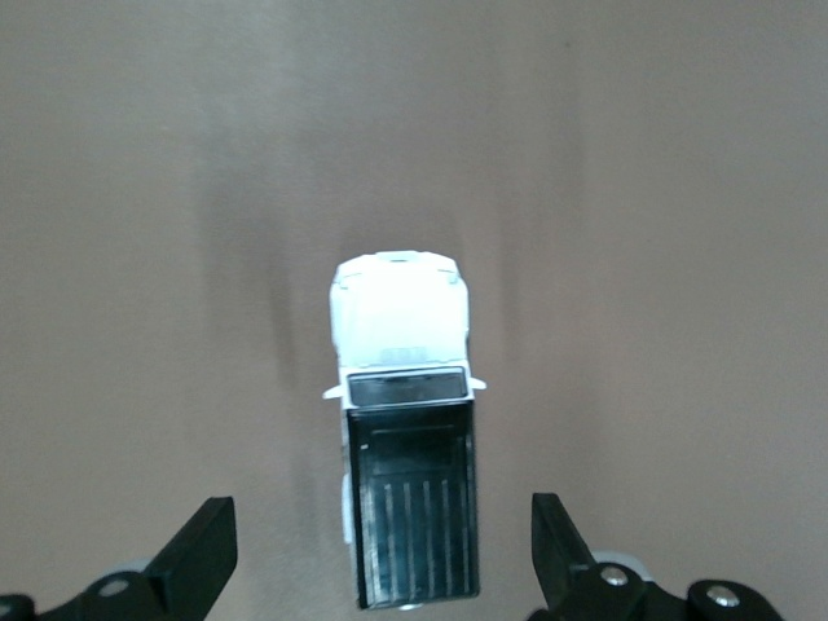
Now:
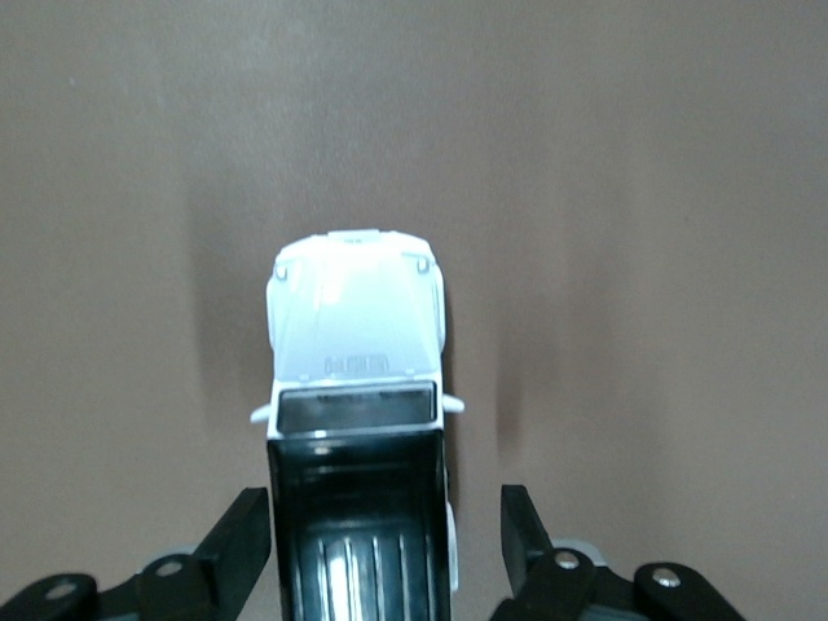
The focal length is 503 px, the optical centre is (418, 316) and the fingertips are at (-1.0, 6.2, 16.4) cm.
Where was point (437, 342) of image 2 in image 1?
[464, 337]
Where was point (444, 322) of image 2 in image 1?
[468, 322]
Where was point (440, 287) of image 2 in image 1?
[465, 295]
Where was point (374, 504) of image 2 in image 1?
[424, 456]
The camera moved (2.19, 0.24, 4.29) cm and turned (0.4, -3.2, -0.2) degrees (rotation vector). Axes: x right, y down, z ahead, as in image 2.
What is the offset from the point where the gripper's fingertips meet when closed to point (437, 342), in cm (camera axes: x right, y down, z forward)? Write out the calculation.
Same point in image 1: (464, 337)
Lens distortion: small
With the camera's turn undone = (464, 337) rotated by (-0.4, 3.2, 0.2) degrees = (492, 341)
Parallax in x = 492 - 437 = 55 px
Pixels from centre = 492 - 418 = 74 px
Depth = (focal length × move right - pixels from centre × move ahead) / parallax = (503 × 2.19 - 74 × 4.29) / 55 = (1101.57 - 317.46) / 55 = 784.11 / 55 = 14.3 cm
Right of the camera = (x - centre x) × depth / focal length = (437 - 418) × 14.3 / 503 = 0.5 cm
Down from the camera = (y - centre y) × depth / focal length = (342 - 316) × 14.3 / 503 = 0.7 cm
From the fingertips = (right, down, depth) - fingertips = (0.5, 0.7, 14.3) - (-1.0, 6.2, 16.4) = (1.5, -5.5, -2.1) cm
Would closing now pinch that exact spot? no
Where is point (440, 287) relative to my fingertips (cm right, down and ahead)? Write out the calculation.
Same point in image 1: (465, 295)
Lens distortion: small
With the camera's turn undone = (465, 295) rotated by (-0.4, 3.2, 0.2) degrees = (494, 299)
Parallax in x = 494 - 440 = 54 px
Pixels from centre = 494 - 418 = 76 px
Depth = (focal length × move right - pixels from centre × move ahead) / parallax = (503 × 2.19 - 76 × 4.29) / 54 = (1101.57 - 326.04) / 54 = 775.53 / 54 = 14.4 cm
Right of the camera = (x - centre x) × depth / focal length = (440 - 418) × 14.4 / 503 = 0.6 cm
Down from the camera = (y - centre y) × depth / focal length = (287 - 316) × 14.4 / 503 = -0.8 cm
From the fingertips = (right, down, depth) - fingertips = (0.6, -0.8, 14.4) - (-1.0, 6.2, 16.4) = (1.6, -7.0, -2.0) cm
Would closing now pinch that exact spot? no
